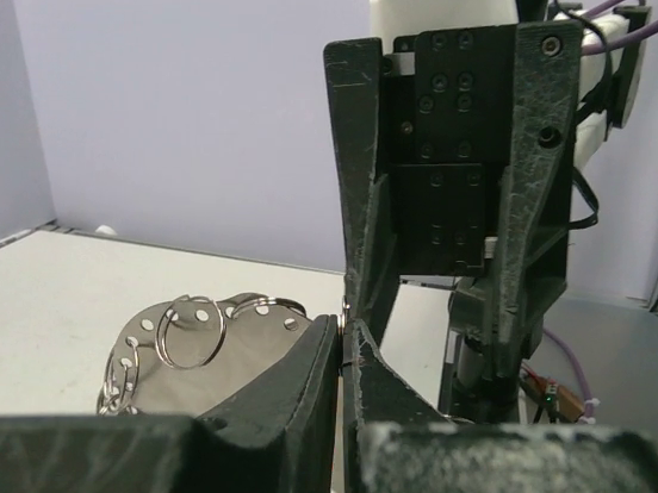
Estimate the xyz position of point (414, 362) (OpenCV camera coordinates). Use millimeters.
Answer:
(99, 134, 586)

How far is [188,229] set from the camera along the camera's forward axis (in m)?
0.92

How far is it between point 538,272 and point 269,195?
0.68 meters

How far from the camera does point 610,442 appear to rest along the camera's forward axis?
0.103 ft

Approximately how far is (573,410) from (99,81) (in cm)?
83.9

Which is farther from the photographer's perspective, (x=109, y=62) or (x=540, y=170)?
(x=109, y=62)

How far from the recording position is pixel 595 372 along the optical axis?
0.58 m

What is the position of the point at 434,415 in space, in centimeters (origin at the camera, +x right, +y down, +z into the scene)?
(1.6, 2.6, 7.8)

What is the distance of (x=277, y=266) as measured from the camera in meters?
0.81

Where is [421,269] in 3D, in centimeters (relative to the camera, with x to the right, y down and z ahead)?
(4.1, 1.0, 22.4)

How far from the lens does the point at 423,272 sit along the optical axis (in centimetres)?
22.4

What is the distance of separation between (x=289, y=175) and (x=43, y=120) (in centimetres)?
45.1

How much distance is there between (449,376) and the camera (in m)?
0.56

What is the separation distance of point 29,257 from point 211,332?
0.78 meters

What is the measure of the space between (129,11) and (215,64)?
15.4cm

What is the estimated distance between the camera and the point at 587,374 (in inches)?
22.50

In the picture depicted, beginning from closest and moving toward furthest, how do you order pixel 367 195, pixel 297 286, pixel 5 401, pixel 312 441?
pixel 312 441, pixel 367 195, pixel 5 401, pixel 297 286

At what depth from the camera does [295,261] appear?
88.0cm

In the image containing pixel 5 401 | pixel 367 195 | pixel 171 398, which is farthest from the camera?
pixel 5 401

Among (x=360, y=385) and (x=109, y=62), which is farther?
(x=109, y=62)

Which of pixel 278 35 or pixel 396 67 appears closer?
pixel 396 67

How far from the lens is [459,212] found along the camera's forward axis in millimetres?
210

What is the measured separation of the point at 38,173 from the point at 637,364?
3.246 feet
